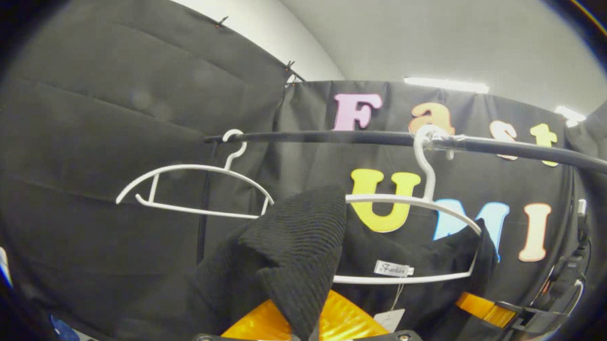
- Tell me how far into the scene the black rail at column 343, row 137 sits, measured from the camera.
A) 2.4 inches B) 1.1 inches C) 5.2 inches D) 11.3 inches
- D)
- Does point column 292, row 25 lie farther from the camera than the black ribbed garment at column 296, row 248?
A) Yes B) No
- A)
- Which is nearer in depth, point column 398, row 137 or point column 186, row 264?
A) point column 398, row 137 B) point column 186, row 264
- A)
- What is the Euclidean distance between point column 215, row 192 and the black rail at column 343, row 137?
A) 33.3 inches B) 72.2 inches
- A)
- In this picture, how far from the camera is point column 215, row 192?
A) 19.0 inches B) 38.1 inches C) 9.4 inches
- B)
